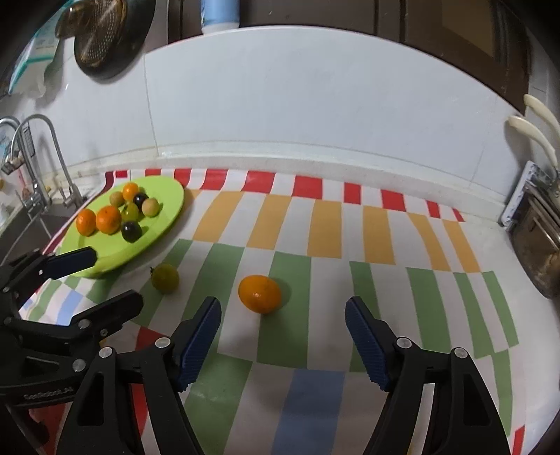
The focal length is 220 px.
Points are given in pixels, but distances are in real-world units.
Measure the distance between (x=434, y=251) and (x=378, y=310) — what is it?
13.2 centimetres

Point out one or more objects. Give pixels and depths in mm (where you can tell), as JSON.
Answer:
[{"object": "green fruit", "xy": [165, 277], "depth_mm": 172}, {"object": "tap", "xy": [57, 146]}, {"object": "green plate", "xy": [168, 207], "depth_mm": 259}, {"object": "strainer", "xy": [102, 35]}, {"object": "orange", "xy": [260, 293], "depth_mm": 161}]

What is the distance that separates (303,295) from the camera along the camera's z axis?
0.19 metres

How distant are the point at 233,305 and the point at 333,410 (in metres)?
0.12

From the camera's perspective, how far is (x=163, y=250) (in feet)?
0.73

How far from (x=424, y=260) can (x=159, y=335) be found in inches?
11.40

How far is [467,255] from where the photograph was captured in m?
0.22

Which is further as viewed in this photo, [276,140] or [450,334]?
[276,140]

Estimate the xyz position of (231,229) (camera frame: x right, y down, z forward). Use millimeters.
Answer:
(-61, -13, 249)

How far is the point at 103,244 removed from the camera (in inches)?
8.60

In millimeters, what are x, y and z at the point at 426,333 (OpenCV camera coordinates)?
(133, 86, 154)

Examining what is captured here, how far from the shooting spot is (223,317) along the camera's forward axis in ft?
0.55

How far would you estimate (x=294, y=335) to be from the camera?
160mm

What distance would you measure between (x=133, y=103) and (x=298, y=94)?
29.3 centimetres

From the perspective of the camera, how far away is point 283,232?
0.25 metres

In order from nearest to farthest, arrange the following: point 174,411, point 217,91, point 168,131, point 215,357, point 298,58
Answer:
point 174,411 < point 215,357 < point 298,58 < point 217,91 < point 168,131

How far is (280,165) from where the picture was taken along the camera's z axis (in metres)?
0.31

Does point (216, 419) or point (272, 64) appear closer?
point (216, 419)
